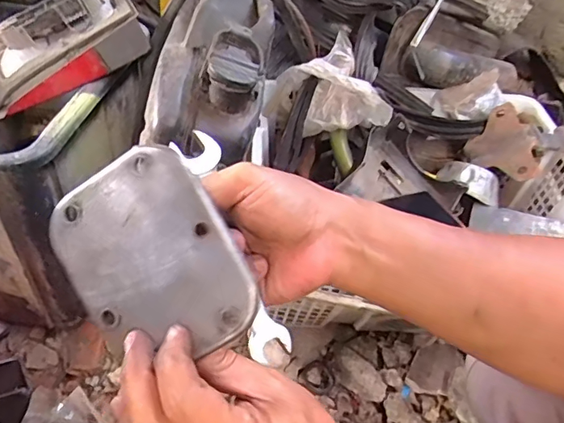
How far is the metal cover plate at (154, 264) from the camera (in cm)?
25.9
